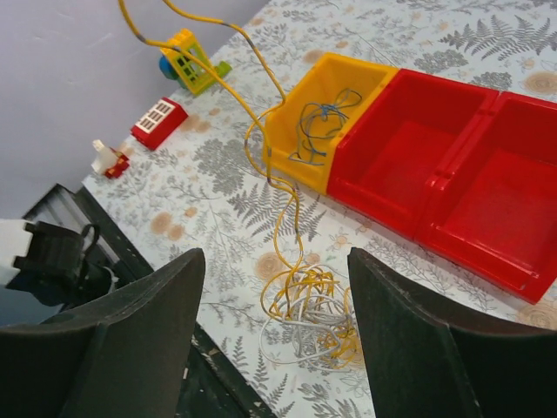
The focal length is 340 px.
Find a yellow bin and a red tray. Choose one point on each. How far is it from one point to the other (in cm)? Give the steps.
Yellow bin: at (337, 73), depth ≈ 50.0 cm
Red tray: at (389, 160), depth ≈ 45.8 cm
Offset in the image plane ≈ 14.8 cm
Depth offset = 50.0 - 45.8 = 4.2 cm
Total distance = √(offset in the image plane² + depth offset²) = √(14.8² + 4.2²) = 15.4 cm
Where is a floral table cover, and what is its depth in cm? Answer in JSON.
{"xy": [188, 195], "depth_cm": 56.1}
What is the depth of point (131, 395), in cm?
7.8
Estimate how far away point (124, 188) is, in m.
0.629
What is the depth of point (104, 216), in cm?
61.2
